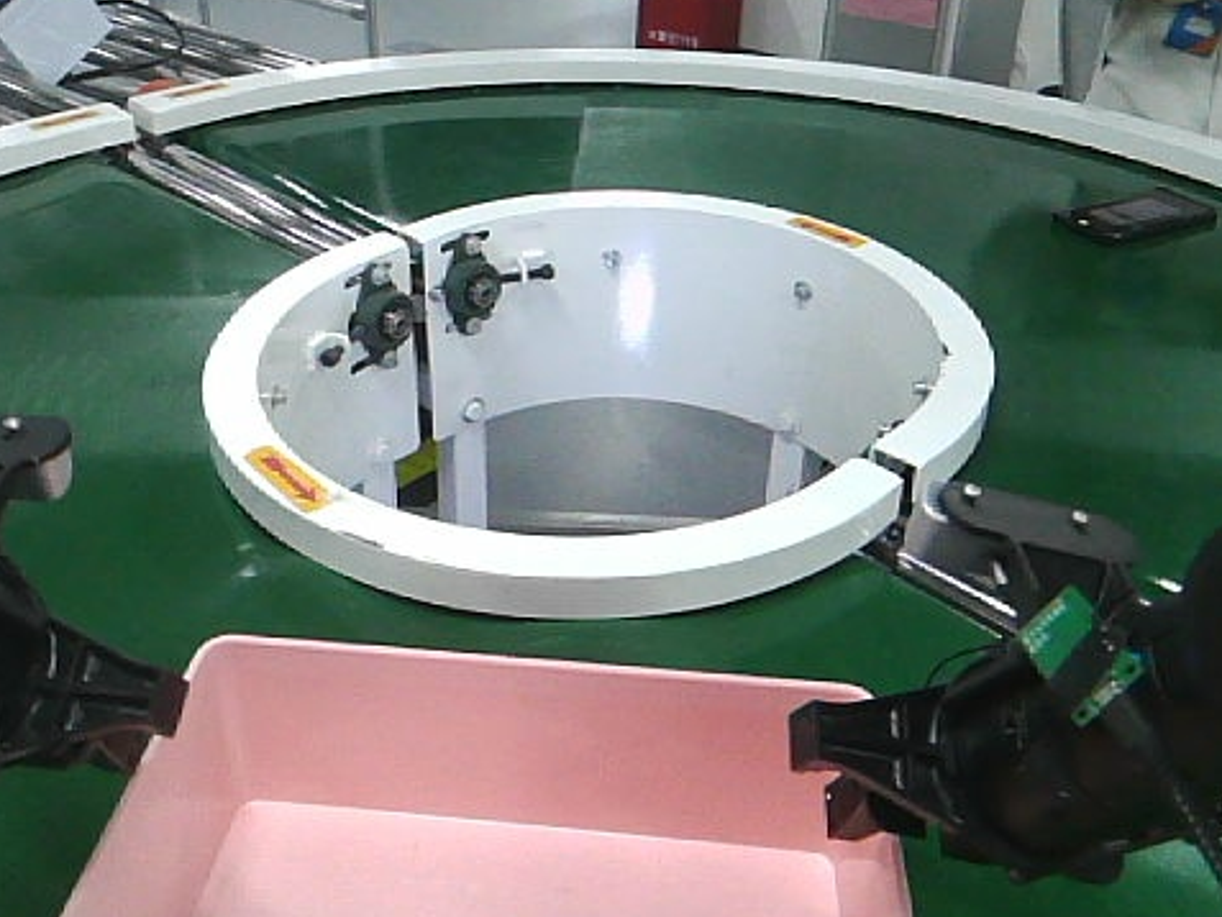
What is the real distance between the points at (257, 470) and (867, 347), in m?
0.585
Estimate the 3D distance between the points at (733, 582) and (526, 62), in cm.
112.2
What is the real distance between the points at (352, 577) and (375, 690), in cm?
18.8
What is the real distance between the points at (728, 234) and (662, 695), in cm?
72.3
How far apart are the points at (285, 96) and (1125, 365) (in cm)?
107.1
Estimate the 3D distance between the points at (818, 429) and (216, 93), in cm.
88.5
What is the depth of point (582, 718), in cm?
60.6
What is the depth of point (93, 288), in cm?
120.1
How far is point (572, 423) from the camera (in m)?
2.356
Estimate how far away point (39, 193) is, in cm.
145.4
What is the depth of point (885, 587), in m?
0.809
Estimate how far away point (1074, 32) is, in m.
2.136
